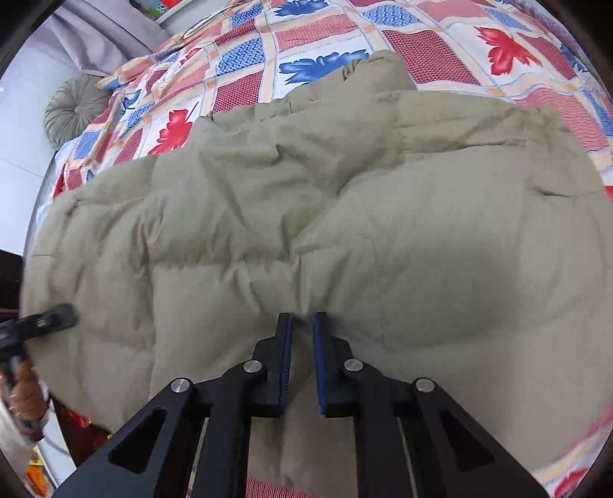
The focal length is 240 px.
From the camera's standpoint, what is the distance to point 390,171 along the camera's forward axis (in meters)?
0.12

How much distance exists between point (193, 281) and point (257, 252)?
0.142 ft

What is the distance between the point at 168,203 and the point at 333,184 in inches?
4.48

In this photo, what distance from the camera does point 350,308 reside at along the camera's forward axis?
0.11 m

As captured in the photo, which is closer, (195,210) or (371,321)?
(371,321)

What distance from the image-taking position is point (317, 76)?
23.5 centimetres

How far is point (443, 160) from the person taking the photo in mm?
105

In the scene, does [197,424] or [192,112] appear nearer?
[197,424]

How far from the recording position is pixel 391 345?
99 mm

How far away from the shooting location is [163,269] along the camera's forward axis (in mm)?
141

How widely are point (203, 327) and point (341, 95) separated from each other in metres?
0.19

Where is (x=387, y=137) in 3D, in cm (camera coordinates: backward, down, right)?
(-12.0, -7.4, 5.2)

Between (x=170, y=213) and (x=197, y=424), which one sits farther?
(x=170, y=213)

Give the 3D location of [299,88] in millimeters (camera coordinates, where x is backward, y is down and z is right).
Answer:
(-186, -170, -1)

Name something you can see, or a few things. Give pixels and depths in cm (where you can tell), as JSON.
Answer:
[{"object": "patchwork bedspread", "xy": [452, 58]}, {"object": "khaki padded jacket", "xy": [307, 215], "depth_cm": 12.7}, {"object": "round grey-green cushion", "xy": [75, 109]}]

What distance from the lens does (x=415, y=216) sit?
0.10 metres

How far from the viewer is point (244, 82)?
30.1cm

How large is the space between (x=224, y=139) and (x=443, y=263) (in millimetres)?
167
